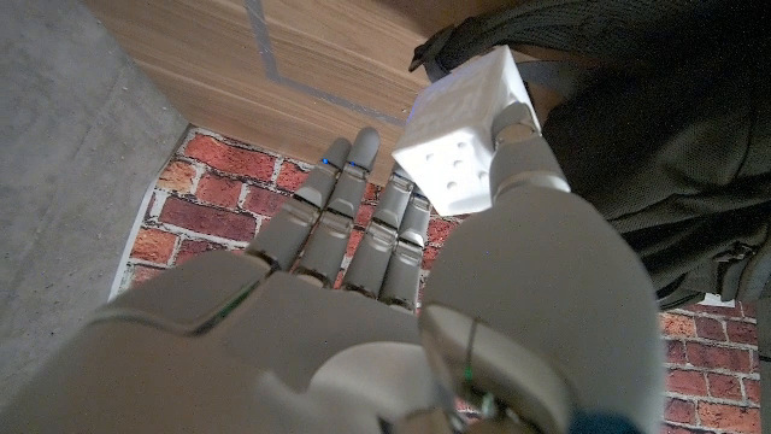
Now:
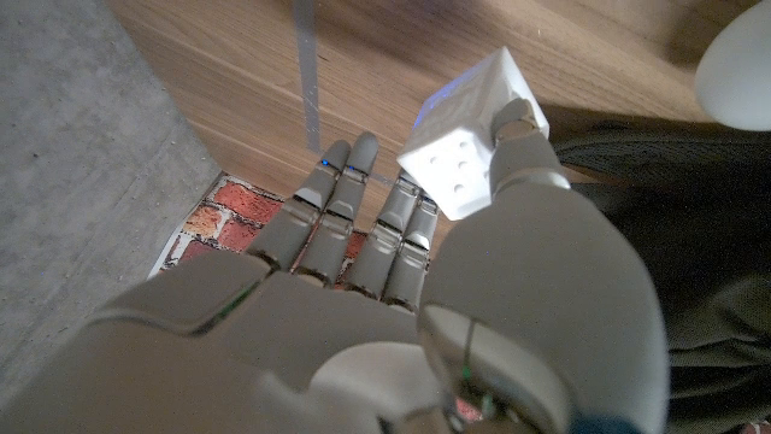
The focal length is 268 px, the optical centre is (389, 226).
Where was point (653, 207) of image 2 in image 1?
[615, 86]
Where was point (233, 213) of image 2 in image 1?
[207, 167]
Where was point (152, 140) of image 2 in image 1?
[99, 84]
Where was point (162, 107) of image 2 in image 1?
[101, 45]
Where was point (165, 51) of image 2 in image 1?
out of view
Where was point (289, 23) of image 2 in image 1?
out of view
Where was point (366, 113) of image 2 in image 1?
[316, 19]
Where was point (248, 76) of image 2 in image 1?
out of view
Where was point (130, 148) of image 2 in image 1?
[75, 92]
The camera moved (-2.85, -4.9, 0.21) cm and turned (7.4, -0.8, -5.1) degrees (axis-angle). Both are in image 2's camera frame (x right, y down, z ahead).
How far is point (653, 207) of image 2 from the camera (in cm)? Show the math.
Match in image 1: (615, 86)
Lens distortion: small, but non-square pixels can throw off triangulation
Depth ≈ 24.3 cm
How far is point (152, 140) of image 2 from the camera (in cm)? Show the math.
Match in image 1: (99, 84)
Lens distortion: small, but non-square pixels can throw off triangulation
Depth ≈ 39.3 cm
